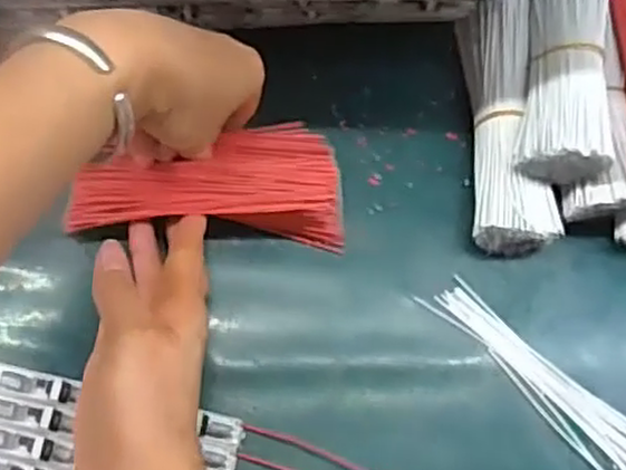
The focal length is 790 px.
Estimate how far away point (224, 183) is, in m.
0.430
